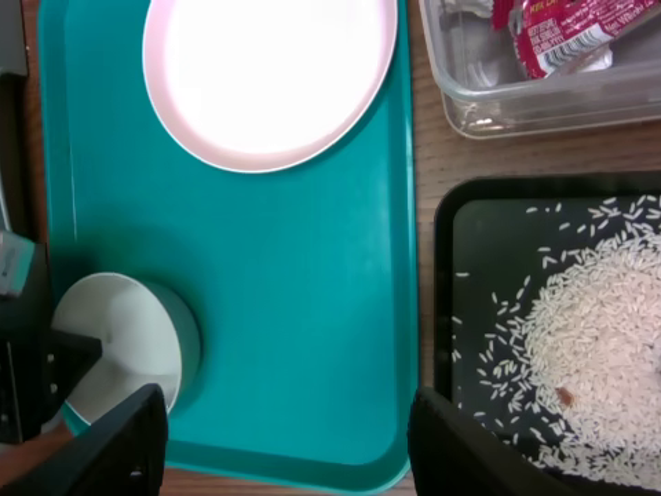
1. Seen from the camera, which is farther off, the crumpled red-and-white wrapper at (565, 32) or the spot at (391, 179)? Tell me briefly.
The spot at (391, 179), it's more distant.
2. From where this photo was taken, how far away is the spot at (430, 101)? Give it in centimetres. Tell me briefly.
Looks like 29.2 centimetres.
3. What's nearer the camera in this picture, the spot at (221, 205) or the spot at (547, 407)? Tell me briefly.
It's the spot at (547, 407).
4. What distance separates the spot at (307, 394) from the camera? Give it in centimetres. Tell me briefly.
I'd say 32.2 centimetres.
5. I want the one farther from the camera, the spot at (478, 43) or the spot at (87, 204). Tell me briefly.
That would be the spot at (87, 204).
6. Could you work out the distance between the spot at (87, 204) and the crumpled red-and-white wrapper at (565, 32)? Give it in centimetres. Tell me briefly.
My estimate is 35.8 centimetres.
